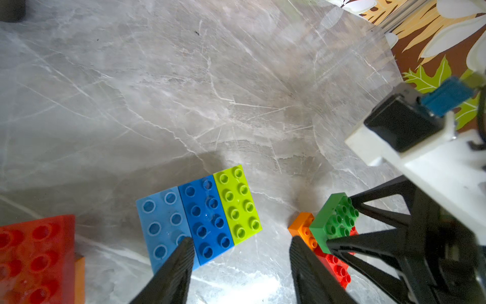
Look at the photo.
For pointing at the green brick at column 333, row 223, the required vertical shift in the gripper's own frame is down.
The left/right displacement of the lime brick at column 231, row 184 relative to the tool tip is 1.0 cm left.
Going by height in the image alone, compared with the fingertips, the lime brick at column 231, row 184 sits higher.
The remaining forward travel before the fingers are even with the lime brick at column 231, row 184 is 7.1 cm.
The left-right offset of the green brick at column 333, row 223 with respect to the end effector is 10.2 cm right.
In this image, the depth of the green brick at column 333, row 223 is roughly 19.1 cm.
